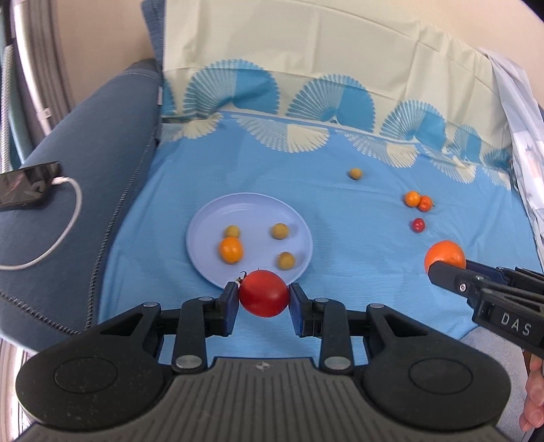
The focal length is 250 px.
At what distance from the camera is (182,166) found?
49.8cm

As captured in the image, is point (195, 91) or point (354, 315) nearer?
point (354, 315)

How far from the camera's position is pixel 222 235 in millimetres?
404

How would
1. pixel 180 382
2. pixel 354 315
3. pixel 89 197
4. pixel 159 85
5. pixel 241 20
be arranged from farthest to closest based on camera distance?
pixel 159 85 → pixel 241 20 → pixel 89 197 → pixel 354 315 → pixel 180 382

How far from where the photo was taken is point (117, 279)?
1.040 ft

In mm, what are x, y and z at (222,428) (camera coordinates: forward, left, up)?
(38, 9, -40)

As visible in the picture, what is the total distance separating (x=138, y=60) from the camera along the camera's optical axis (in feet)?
2.098

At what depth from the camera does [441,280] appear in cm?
16.0

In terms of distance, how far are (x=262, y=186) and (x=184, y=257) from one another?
0.218 meters

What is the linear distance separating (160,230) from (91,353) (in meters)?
0.359

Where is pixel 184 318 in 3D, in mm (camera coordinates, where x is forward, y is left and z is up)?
(84, 29, -33)

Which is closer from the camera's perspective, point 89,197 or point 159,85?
point 89,197

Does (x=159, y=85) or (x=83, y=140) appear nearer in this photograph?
(x=83, y=140)

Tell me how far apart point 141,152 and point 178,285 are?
0.304 m

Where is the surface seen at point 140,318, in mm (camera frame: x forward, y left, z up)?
(84, 48, -35)

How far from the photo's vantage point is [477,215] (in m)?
0.530

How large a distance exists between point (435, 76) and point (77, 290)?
0.988 m

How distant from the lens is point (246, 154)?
546 millimetres

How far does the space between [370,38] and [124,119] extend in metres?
0.643

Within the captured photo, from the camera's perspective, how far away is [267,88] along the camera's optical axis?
0.587m

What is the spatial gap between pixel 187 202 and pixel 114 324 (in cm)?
38.4

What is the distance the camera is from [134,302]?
0.308 meters

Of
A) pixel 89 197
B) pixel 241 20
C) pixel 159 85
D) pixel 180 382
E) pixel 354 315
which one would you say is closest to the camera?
pixel 180 382
